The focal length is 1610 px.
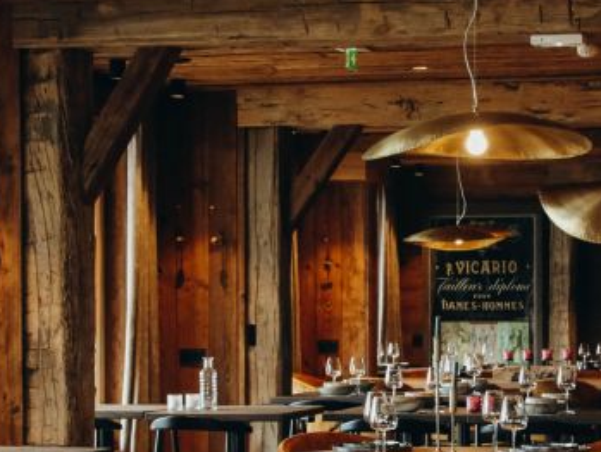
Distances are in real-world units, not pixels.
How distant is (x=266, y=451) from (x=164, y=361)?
3.39 feet

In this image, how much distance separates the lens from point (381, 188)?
1594 cm

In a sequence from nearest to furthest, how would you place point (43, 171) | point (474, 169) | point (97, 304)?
point (43, 171)
point (97, 304)
point (474, 169)

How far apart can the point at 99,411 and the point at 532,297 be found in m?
9.23

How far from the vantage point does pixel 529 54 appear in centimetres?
990

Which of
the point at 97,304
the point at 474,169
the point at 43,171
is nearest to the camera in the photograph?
the point at 43,171

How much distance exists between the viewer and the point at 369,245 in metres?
15.6

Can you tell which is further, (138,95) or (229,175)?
(229,175)

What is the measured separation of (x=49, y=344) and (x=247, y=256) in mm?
3353

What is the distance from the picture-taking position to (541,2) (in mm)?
7711

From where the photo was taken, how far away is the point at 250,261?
1143cm

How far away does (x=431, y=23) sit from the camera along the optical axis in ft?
25.9

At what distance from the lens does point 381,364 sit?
1331 cm

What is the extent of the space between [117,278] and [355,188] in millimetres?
5120

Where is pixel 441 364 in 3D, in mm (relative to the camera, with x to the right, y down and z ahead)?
(654, 643, 7446)

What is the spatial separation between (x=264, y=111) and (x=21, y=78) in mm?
3244

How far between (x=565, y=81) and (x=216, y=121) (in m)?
2.44

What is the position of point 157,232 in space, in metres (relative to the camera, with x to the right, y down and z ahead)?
(-0.96, 0.05, 11.10)

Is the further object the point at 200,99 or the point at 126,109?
the point at 200,99

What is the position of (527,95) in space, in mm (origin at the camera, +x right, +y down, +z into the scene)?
(1552, -891, 10992)

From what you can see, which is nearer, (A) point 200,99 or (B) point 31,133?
(B) point 31,133

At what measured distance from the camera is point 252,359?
451 inches

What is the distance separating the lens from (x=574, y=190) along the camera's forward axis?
10678mm
